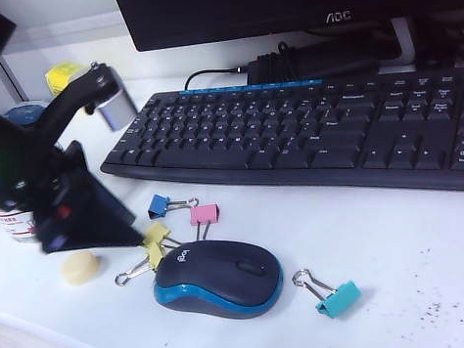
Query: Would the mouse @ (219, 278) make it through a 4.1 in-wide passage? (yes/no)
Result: Yes
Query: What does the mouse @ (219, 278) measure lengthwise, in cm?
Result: Looks like 9.5 cm.
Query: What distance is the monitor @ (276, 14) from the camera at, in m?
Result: Maybe 0.453 m.
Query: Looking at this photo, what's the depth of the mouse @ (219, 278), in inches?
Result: Its depth is about 12.0 in.
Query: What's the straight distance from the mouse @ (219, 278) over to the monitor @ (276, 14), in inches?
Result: approx 11.7 in
